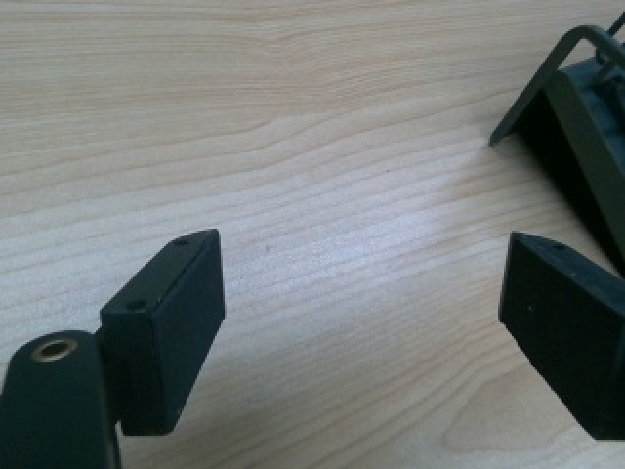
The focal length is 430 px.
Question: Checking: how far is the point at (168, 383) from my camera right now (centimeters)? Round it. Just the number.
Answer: 7

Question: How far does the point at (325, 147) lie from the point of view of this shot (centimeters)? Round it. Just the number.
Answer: 17

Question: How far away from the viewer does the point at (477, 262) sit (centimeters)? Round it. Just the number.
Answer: 16

